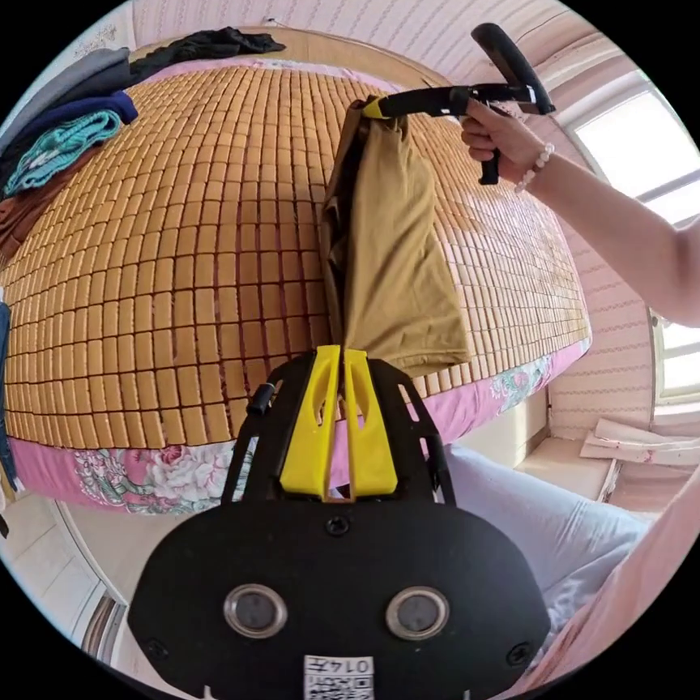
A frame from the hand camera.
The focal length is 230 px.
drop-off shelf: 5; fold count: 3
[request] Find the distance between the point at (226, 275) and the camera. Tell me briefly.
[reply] The point at (226, 275) sits about 24.2 cm away.
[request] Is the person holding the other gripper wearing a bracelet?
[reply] Yes, there is a beaded bracelet on their wrist.
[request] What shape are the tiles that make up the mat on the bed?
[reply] Rectangular
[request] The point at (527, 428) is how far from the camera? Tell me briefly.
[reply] The point at (527, 428) sits about 142.3 cm away.
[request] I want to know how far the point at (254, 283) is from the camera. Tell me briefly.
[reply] Close to 25.4 cm.
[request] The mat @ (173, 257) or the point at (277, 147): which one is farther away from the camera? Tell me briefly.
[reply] My answer is the point at (277, 147).
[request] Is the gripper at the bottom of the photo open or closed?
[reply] Closed, or nearly so
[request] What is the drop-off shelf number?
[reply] 5
